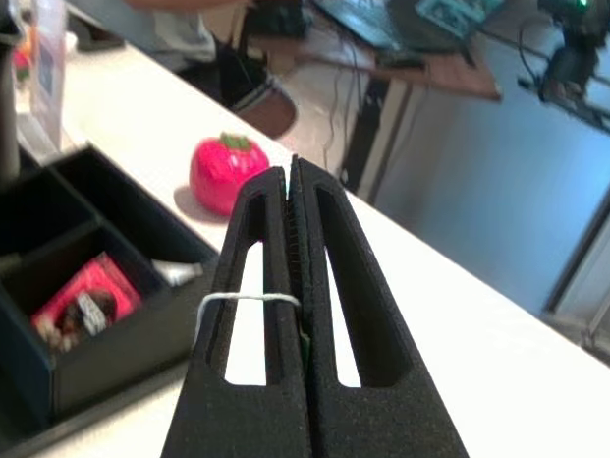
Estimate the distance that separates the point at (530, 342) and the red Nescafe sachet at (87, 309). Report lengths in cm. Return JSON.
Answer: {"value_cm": 35.5}
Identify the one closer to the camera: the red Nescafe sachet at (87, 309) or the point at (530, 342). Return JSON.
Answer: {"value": "red Nescafe sachet at (87, 309)"}
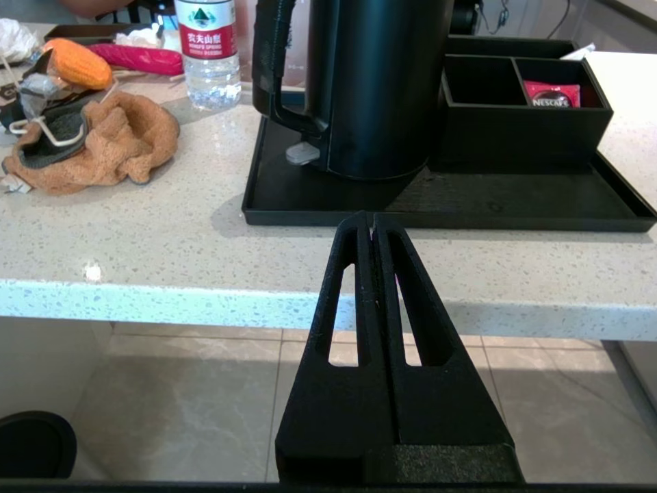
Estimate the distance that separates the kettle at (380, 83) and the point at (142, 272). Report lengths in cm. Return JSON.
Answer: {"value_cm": 25.4}
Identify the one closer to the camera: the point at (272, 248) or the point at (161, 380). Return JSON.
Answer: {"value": "point at (272, 248)"}
